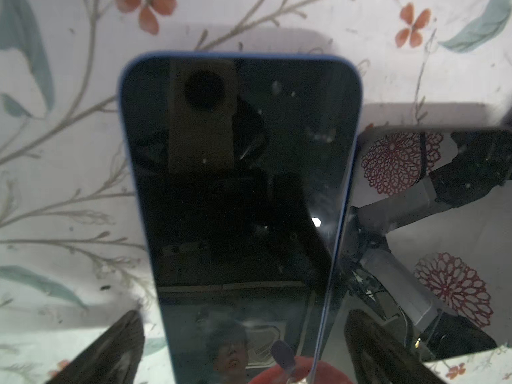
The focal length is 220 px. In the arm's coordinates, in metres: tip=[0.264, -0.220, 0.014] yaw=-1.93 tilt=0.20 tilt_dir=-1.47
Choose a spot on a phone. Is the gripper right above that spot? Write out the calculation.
Phone: pixel (243, 274)
Spot straight below the gripper: (249, 314)
Offset right in the picture ≈ -0.003 m
Offset up in the picture ≈ 0.021 m
Picture right, in the arm's axes = (cos(yaw), sin(yaw)) = (cos(-1.93), sin(-1.93)) = (-0.352, -0.936)
Picture up, in the arm's axes = (-sin(yaw), cos(yaw)) = (0.936, -0.352)
Move = offset right × picture right + offset up × picture up = -0.003 × (-0.352, -0.936) + 0.021 × (0.936, -0.352) = (0.021, -0.005) m
Goal = tip + move = (0.264, -0.220) + (0.021, -0.005) = (0.285, -0.225) m
Distance to move = √(0.021² + (-0.005)²) = 0.022 m
Lined up (within 0.02 m)? 0.022 ≥ 0.02, so no
